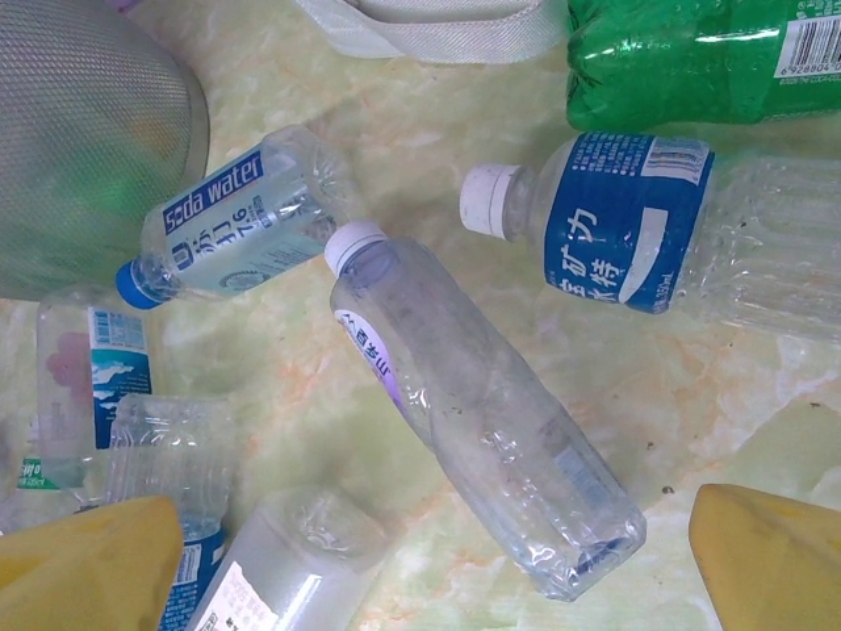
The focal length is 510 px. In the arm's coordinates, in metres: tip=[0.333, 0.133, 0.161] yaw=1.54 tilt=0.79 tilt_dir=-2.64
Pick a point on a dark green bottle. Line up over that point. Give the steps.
Dark green bottle: pixel (697, 53)
Going straight down, the gripper lands at: (562, 475)
Error right in the picture ~ 0.060 m
Error up in the picture ~ 0.138 m
Picture right, in the arm's axes = (cos(yaw), sin(yaw)) = (cos(1.54), sin(1.54)) = (0.031, 1.000)
Picture up, in the arm's axes = (-sin(yaw), cos(yaw)) = (-1.000, 0.031)
Move = error right * picture right + error up * picture up = 0.060 * (0.031, 1.000) + 0.138 * (-1.000, 0.031) = (-0.136, 0.064) m
Target = tip + move = (0.333, 0.133) + (-0.136, 0.064) = (0.197, 0.197) m
Length of the move = sqrt((-0.136)**2 + 0.064**2) = 0.150 m
Already lined up (within 0.02 m)? 0.150 >= 0.02, so no
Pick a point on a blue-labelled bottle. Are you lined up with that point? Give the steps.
Blue-labelled bottle: pixel (618, 217)
Going straight down, the gripper lands at: (562, 475)
Error right in the picture ~ 0.029 m
Error up in the picture ~ 0.084 m
Picture right, in the arm's axes = (cos(yaw), sin(yaw)) = (cos(1.54), sin(1.54)) = (0.031, 1.000)
Picture up, in the arm's axes = (-sin(yaw), cos(yaw)) = (-1.000, 0.031)
Move = error right * picture right + error up * picture up = 0.029 * (0.031, 1.000) + 0.084 * (-1.000, 0.031) = (-0.083, 0.032) m
Target = tip + move = (0.333, 0.133) + (-0.083, 0.032) = (0.250, 0.165) m
Length of the move = sqrt((-0.083)**2 + 0.032**2) = 0.089 m
Lined up (within 0.02 m)? 0.089 >= 0.02, so no
